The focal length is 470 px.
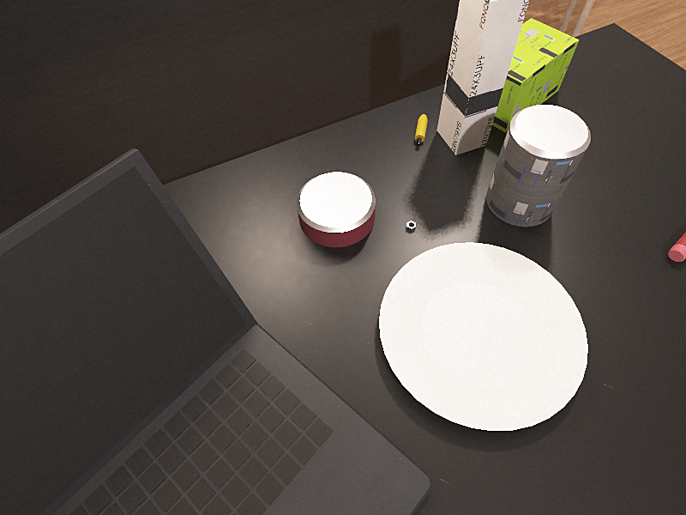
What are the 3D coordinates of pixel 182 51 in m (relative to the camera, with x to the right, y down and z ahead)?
(-0.223, -0.286, 0.649)

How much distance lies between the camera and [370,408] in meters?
0.410

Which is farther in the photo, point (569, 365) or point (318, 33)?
point (318, 33)

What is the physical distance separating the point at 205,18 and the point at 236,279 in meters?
0.380

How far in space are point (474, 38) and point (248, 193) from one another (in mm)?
295

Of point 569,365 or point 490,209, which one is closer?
point 569,365

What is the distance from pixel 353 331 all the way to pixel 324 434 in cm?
10.2

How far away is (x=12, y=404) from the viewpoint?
12.60 inches

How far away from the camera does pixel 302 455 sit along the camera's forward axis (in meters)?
0.379

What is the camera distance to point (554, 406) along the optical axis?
0.391 m

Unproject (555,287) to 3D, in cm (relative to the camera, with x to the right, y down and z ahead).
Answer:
(20.6, 2.9, 45.4)

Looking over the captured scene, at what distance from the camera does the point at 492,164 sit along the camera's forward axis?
0.567 metres

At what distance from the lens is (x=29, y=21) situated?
54.3cm

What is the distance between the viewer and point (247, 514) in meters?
0.357

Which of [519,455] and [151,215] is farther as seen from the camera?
[519,455]

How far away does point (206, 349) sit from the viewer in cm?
41.5

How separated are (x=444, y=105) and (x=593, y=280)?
0.852 ft

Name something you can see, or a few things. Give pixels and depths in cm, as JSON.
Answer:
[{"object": "plug", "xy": [421, 129], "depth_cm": 58.7}, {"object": "can", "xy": [536, 164], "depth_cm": 43.5}, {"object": "plate", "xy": [483, 336], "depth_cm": 44.0}]
